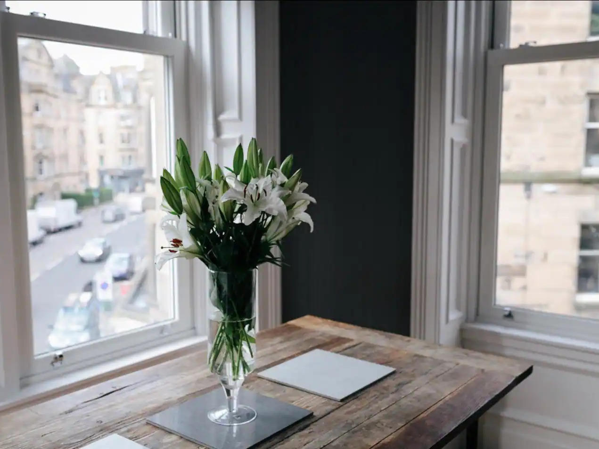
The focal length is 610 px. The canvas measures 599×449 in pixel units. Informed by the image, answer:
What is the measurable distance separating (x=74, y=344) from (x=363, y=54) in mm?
1564

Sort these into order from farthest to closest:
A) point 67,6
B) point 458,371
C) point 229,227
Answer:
1. point 67,6
2. point 458,371
3. point 229,227

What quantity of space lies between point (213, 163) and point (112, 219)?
1.44ft

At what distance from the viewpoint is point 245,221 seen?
1218 millimetres

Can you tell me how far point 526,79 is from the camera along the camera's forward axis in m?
2.41

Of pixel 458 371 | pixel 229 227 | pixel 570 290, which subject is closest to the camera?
pixel 229 227

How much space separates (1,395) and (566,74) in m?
2.23

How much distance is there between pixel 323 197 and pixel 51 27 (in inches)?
48.2

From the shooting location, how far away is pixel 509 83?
2.44 m

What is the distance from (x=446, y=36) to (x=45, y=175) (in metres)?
1.51

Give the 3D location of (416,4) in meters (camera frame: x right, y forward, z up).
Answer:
(0.45, 2.36, 0.85)

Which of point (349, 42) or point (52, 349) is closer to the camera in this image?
point (52, 349)

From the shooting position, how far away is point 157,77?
2305mm

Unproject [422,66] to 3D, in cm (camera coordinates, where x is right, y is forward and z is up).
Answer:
(47, 235, 60)

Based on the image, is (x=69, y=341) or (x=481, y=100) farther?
(x=481, y=100)

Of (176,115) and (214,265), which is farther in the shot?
(176,115)

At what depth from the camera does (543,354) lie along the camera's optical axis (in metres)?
2.37

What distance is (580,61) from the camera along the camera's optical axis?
2290 mm

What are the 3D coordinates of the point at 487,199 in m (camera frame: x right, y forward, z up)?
(0.77, 2.52, 0.10)

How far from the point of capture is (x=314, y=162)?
8.59ft

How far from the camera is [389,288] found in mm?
2558

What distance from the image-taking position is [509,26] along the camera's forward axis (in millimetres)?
2440

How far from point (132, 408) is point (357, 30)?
1.74 m
